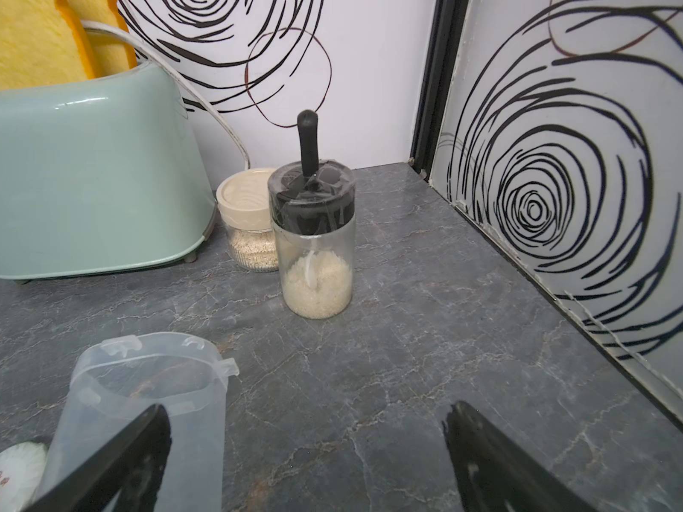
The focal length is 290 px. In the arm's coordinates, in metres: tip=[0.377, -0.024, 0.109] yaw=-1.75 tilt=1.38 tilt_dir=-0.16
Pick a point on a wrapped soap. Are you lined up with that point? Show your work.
Wrapped soap: pixel (1, 478)
Where the gripper would land if lowered straight down: (322, 510)
Error right in the image ≈ -0.186 m
Error up in the image ≈ 0.011 m
Image right, in the arm's axes = (cos(yaw), sin(yaw)) = (cos(-1.75), sin(-1.75)) = (-0.178, -0.984)
Image up, in the arm's axes = (-sin(yaw), cos(yaw)) = (0.984, -0.178)
Move = error right * image right + error up * image up = -0.186 * (-0.178, -0.984) + 0.011 * (0.984, -0.178) = (0.044, 0.181) m
New position = tip + move = (0.377, -0.024) + (0.044, 0.181) = (0.421, 0.157) m
Distance to move = sqrt(0.044^2 + 0.181^2) = 0.186 m
Lined up (within 0.02 m)? 0.186 >= 0.02, so no
